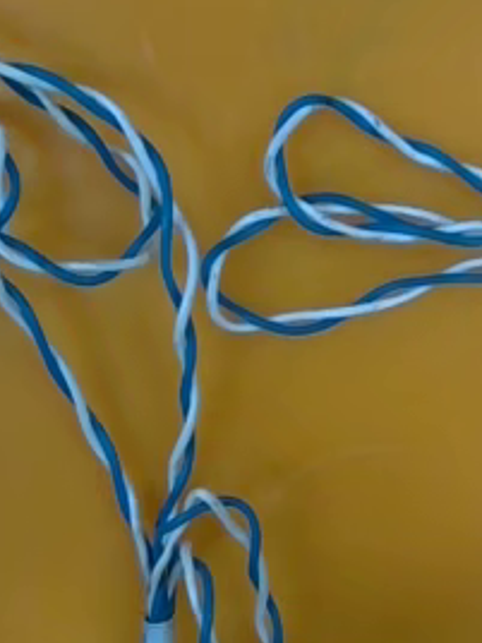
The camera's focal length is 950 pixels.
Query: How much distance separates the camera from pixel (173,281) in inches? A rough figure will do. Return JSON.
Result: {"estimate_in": 4}
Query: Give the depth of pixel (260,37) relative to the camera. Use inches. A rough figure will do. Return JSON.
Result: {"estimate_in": 4}
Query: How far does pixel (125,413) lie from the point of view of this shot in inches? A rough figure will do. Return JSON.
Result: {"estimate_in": 5}
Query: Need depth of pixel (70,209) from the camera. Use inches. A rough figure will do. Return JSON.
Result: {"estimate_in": 4}
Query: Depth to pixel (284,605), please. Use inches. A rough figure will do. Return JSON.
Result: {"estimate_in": 5}
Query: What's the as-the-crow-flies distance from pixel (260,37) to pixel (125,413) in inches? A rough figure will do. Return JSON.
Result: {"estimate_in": 2}
